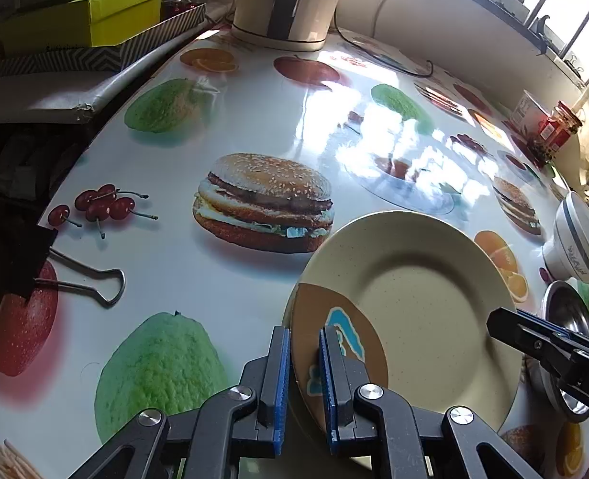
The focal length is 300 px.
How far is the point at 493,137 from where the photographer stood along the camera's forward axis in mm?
385

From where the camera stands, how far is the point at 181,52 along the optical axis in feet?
0.977

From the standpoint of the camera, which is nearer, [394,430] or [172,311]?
[394,430]

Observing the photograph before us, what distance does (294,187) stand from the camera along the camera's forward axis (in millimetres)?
210

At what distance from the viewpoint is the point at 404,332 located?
0.143m

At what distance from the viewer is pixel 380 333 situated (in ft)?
0.459

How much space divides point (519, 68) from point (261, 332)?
822 millimetres

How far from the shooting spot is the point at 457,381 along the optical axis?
0.135m

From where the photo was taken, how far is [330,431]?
65 mm

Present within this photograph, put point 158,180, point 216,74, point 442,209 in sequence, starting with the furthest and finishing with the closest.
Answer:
point 216,74, point 442,209, point 158,180

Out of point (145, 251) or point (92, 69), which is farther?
point (92, 69)

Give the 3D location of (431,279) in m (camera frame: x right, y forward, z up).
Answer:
(0.081, 0.160, -0.023)

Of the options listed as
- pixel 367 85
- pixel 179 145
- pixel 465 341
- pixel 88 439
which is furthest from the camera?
pixel 367 85

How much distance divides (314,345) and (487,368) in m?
0.114

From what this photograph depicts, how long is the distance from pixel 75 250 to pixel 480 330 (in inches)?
10.20

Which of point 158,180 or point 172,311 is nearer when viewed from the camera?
point 172,311

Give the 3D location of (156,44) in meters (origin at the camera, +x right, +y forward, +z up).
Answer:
(-0.188, 0.302, 0.268)

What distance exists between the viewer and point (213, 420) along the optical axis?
2.49 inches

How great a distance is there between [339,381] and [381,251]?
91mm

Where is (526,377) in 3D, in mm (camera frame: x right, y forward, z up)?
(193, 166, -110)

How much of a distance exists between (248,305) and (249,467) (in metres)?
0.088

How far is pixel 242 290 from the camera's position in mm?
161
